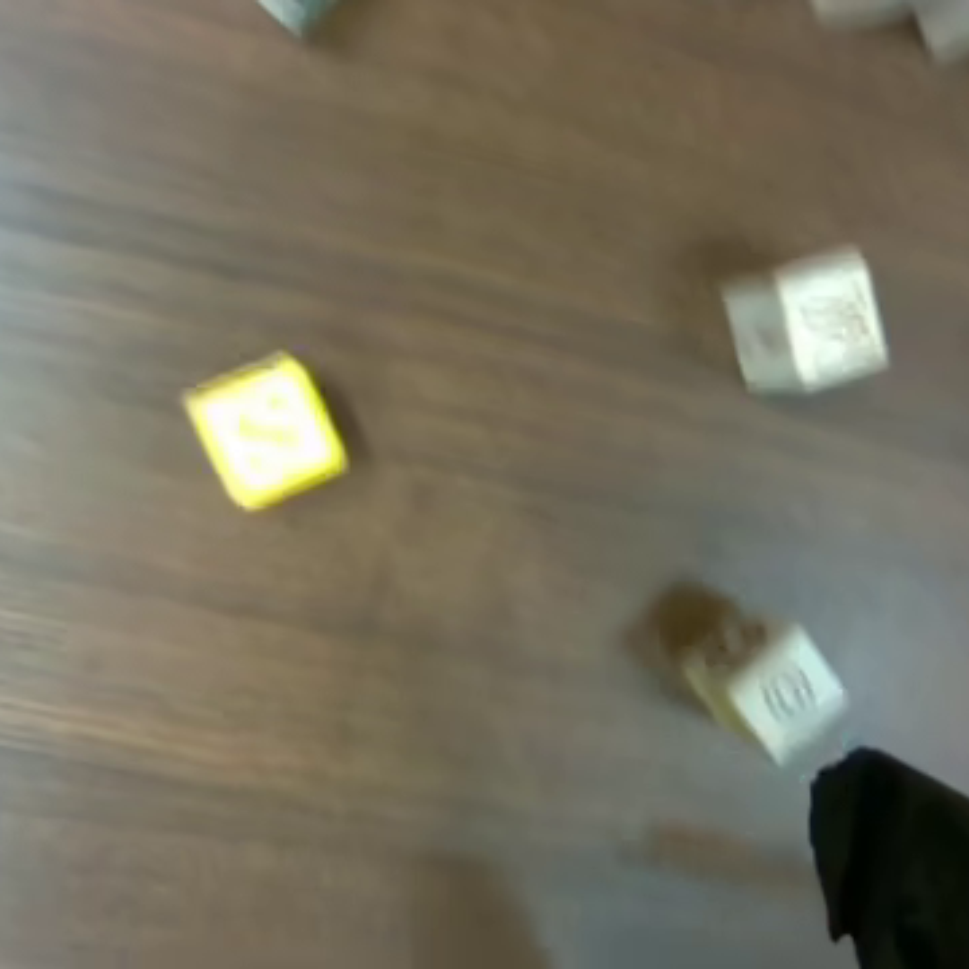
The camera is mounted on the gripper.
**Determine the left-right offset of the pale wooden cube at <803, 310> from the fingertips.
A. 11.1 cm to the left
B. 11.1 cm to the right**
B

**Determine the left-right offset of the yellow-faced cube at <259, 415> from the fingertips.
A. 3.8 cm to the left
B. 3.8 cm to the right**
A

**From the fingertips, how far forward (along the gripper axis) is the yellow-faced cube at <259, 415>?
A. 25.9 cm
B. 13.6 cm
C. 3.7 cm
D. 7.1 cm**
B

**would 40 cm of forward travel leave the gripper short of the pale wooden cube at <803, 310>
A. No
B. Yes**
A

